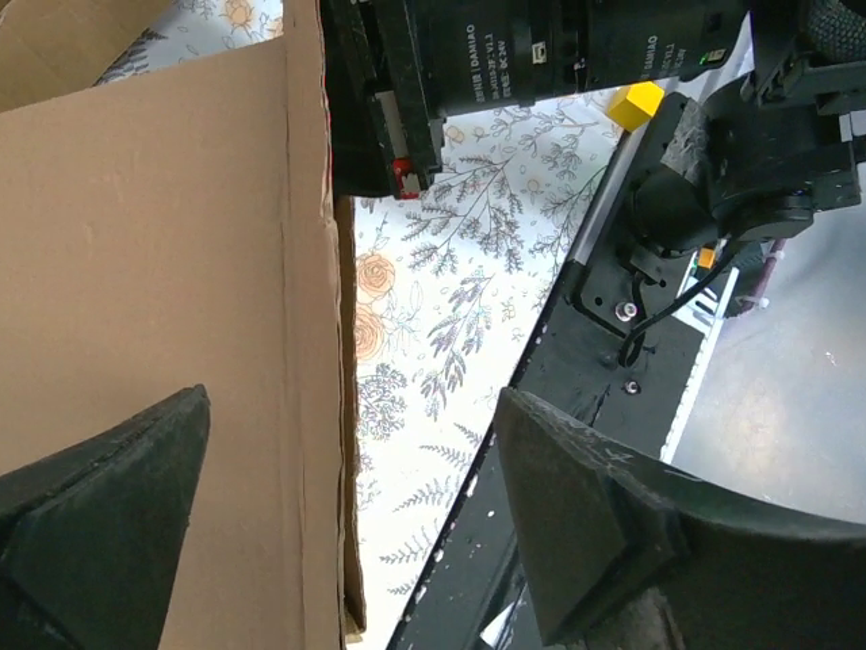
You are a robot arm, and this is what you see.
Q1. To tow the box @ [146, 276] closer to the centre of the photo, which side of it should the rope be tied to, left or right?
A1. right

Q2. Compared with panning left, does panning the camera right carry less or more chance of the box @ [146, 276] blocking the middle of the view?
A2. less

